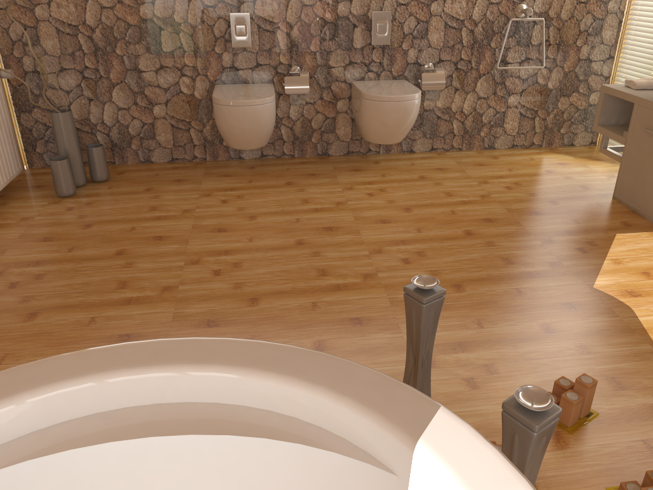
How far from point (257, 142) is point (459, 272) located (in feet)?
5.21

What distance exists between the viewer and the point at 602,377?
1808 mm

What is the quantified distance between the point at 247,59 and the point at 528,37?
185cm

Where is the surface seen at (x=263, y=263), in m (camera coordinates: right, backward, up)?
(-0.28, -2.51, -0.08)

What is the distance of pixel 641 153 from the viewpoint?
2.94 metres

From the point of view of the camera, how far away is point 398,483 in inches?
26.4

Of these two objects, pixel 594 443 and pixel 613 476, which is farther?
pixel 594 443

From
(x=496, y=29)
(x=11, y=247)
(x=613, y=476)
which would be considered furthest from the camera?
(x=496, y=29)

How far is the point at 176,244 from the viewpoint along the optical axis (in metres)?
2.69

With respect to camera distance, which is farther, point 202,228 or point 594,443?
point 202,228

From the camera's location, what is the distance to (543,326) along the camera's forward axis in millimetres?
2062

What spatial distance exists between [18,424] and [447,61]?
3536mm

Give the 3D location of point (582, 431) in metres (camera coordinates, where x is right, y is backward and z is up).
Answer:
(0.72, -1.60, -0.53)

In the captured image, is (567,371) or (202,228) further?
(202,228)

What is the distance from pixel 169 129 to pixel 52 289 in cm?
167

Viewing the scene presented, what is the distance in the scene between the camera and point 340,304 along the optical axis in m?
2.21

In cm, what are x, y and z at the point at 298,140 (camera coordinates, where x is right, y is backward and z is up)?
(-19, -383, 71)

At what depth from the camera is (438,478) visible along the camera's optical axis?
24.0 inches

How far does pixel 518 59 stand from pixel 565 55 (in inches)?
13.2

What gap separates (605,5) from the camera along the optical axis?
12.1 ft

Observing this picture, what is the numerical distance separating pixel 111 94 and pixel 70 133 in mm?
456

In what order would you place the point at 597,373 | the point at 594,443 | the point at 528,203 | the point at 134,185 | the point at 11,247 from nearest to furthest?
the point at 594,443 < the point at 597,373 < the point at 11,247 < the point at 528,203 < the point at 134,185

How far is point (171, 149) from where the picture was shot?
3756 mm
